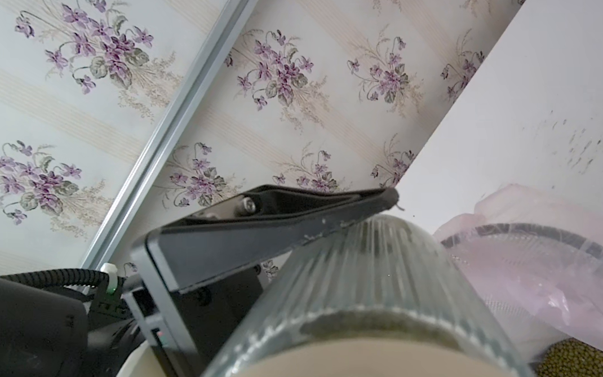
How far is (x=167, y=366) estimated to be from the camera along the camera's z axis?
0.147 metres

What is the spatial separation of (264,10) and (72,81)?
0.270m

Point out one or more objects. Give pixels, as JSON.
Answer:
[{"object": "ribbed jar", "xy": [370, 280]}]

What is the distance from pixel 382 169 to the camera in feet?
2.597

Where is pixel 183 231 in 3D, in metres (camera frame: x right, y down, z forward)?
(-0.038, 0.015, 0.136)

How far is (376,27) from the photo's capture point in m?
0.671

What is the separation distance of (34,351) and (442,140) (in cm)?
66.1

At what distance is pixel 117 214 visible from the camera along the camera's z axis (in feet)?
2.123

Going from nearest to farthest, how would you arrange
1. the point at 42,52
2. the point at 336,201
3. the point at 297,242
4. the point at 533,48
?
the point at 297,242 → the point at 336,201 → the point at 42,52 → the point at 533,48

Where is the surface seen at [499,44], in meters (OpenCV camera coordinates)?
(0.369, -0.248, 0.684)

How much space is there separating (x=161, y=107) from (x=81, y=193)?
170 mm

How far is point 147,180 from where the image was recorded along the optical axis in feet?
2.055

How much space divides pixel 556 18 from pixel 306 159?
0.480 m

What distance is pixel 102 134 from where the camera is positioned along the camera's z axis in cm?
61.2

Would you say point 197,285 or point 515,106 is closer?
point 197,285

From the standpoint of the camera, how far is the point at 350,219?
0.132 m

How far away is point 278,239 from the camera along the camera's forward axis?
13.2 centimetres

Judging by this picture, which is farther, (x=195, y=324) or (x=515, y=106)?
(x=515, y=106)
